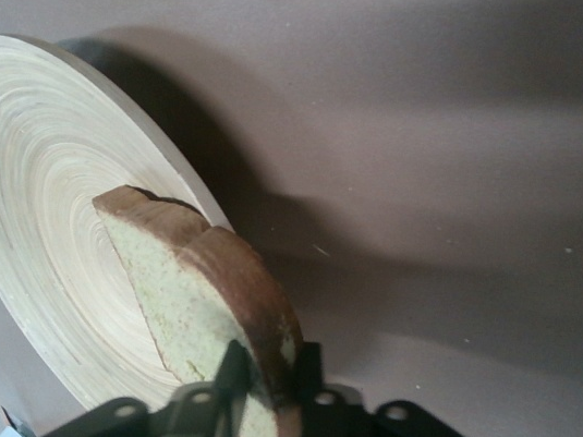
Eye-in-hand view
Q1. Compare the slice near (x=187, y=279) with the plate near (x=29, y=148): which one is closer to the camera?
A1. I'd say the slice.

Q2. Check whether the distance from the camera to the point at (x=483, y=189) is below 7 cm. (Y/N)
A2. N

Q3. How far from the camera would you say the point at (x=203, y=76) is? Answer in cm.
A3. That's 19.2 cm.

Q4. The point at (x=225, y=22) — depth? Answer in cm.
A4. 17.3 cm from the camera.

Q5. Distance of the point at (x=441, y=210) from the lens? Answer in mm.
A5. I'd estimate 153 mm.

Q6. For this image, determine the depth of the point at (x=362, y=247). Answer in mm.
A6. Around 180 mm.

